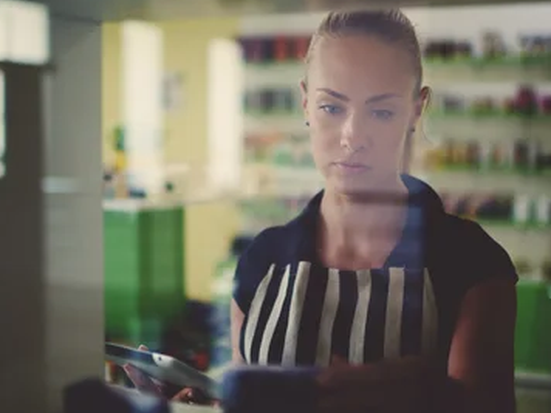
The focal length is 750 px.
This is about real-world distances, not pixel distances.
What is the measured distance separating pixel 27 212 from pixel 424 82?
0.59m

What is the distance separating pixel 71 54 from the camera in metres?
1.02

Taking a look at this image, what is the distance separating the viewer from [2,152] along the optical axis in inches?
40.5

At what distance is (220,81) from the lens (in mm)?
2191

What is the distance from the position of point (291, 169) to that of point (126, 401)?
616mm

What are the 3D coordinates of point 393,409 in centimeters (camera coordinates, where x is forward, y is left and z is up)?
(82, -13, -22)

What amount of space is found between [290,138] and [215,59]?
0.81ft

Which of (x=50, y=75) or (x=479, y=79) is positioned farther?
(x=479, y=79)

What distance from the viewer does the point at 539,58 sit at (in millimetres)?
3545

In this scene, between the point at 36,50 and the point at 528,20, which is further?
the point at 528,20

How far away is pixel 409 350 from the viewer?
103cm

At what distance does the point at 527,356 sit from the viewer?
3.69 feet

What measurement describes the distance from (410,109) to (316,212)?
207mm

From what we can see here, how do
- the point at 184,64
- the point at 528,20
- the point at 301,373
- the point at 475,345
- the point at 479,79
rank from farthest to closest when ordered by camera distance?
the point at 479,79 > the point at 528,20 > the point at 184,64 > the point at 475,345 > the point at 301,373

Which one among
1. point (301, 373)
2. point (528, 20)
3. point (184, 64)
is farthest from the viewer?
point (528, 20)

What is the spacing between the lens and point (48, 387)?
1052 mm

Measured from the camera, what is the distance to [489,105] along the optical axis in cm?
369

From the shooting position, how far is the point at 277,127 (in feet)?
4.92

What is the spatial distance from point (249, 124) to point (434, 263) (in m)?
0.74

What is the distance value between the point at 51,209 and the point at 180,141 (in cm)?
46

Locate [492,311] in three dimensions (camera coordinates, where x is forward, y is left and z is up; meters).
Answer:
(1.01, -0.29, -0.14)

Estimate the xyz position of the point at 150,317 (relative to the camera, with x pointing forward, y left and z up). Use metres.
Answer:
(1.29, 0.21, -0.19)
